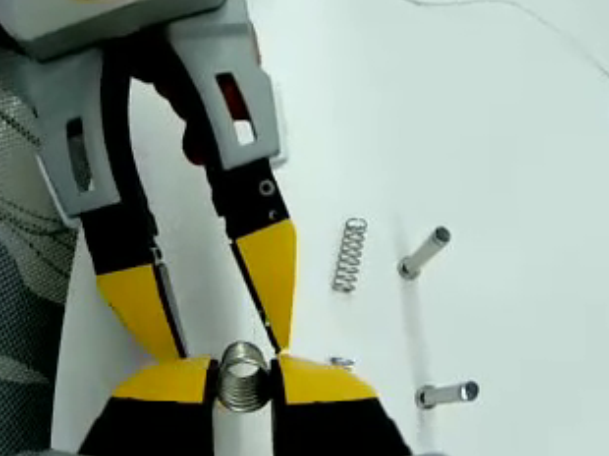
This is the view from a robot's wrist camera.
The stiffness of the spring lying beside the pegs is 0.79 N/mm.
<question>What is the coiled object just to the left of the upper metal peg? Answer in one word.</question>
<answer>Spring</answer>
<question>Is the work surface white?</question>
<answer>Yes, the surface is white.</answer>
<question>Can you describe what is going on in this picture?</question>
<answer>Grippers with black and yellow fingers are seen over a white surface, and a metal coil is held or lined up between the finger tips at the bottom. A loose coil and two upright metal pegs are on the surface to the right. Some dark mesh-like material shows along the left edge.</answer>
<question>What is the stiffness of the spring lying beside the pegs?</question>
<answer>Its stiffness is 0.79 N/mm.</answer>
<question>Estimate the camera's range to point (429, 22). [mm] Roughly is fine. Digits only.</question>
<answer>425</answer>
